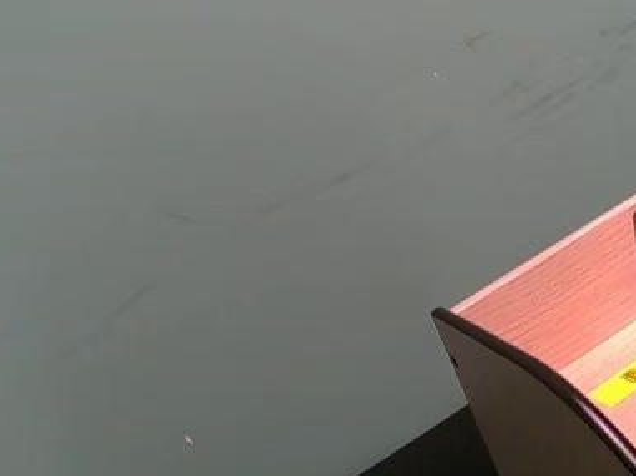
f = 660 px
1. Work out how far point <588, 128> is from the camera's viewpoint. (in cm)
Its depth is about 42 cm.
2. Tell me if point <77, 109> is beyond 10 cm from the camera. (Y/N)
Y
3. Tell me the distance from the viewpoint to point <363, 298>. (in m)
Roughly 0.42 m from the viewpoint.
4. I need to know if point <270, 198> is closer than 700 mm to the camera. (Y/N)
Y
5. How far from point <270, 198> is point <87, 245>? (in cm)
I'd say 10 cm.
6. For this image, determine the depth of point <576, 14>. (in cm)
Close to 39 cm.
